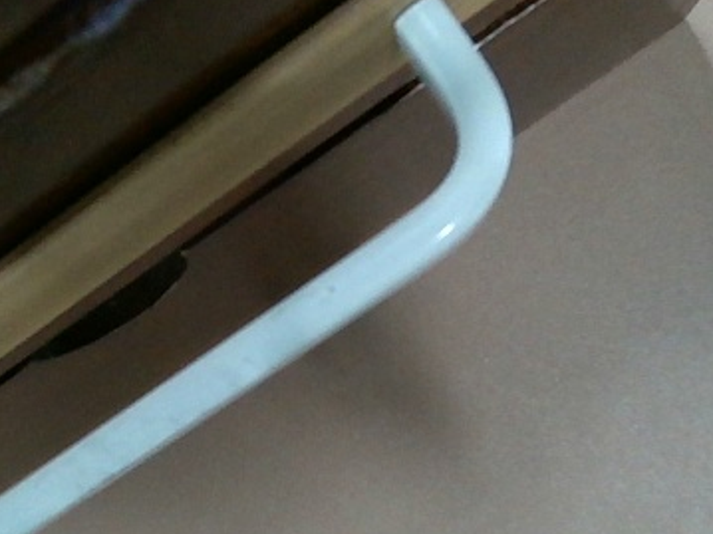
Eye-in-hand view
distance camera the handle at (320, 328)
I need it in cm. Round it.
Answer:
About 10 centimeters.
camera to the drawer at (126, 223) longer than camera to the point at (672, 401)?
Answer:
No.
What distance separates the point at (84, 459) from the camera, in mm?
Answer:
About 109 millimeters.
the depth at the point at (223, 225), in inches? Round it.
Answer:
About 7 inches.
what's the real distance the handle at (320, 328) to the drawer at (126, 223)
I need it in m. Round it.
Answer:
About 0.04 meters.
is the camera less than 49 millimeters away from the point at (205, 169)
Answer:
No.
